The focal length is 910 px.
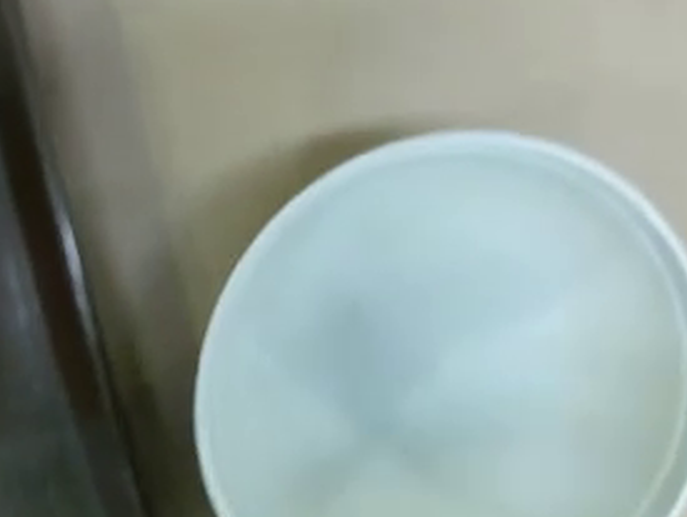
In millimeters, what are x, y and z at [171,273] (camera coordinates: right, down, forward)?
(-42, 3, 219)

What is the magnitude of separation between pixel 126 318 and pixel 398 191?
7.4cm

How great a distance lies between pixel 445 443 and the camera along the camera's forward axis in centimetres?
23.8

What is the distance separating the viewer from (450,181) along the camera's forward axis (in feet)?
0.725

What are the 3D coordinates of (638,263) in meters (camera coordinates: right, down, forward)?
(0.077, 0.001, 0.229)

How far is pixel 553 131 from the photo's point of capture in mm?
235

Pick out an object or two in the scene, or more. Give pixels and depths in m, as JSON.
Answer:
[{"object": "bowl", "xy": [455, 390], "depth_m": 0.237}]

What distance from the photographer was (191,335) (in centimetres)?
22.1

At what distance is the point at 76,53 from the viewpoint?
0.208 meters

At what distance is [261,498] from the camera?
216mm

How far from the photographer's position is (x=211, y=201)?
21.9 centimetres

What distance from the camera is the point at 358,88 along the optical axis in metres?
0.223

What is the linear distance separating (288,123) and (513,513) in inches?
4.68

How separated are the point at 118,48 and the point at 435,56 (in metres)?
0.079

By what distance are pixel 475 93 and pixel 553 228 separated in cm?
3.9
